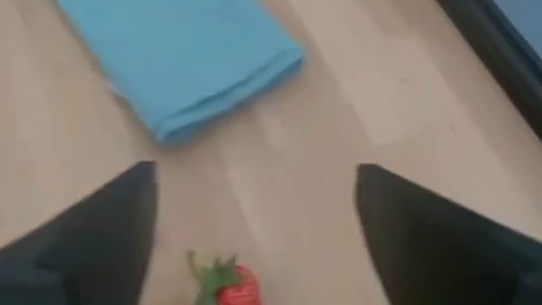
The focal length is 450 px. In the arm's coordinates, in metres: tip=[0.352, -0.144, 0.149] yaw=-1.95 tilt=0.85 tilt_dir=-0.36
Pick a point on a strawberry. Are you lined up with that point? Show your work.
Strawberry: at (231, 296)
Going straight down, the gripper lands at: (235, 277)
Error right in the image: about -0.003 m
Error up in the image: about -0.010 m
Image right, in the arm's axes = (cos(yaw), sin(yaw)) = (cos(-1.95), sin(-1.95)) = (-0.370, -0.929)
Image up, in the arm's axes = (-sin(yaw), cos(yaw)) = (0.929, -0.370)
Move = error right * image right + error up * image up = -0.003 * (-0.370, -0.929) + (-0.010) * (0.929, -0.370) = (-0.008, 0.006) m
Target = tip + move = (0.352, -0.144) + (-0.008, 0.006) = (0.344, -0.138) m
Distance to move = sqrt((-0.008)^2 + 0.006^2) = 0.010 m
Lined up (within 0.02 m)? 0.010 < 0.02, so yes
